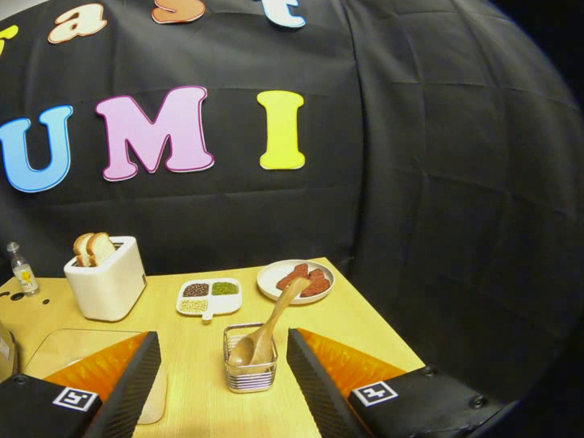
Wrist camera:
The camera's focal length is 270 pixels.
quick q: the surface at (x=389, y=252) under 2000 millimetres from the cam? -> yes
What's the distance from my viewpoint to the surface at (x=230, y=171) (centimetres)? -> 81.6 centimetres.
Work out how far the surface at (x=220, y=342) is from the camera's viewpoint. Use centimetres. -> Estimated at 44.8 centimetres.
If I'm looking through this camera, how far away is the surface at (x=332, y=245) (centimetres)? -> The camera is 107.5 centimetres from the surface at (x=332, y=245).
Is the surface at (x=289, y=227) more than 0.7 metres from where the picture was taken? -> yes
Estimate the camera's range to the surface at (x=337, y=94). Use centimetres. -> Its depth is about 91.0 centimetres.
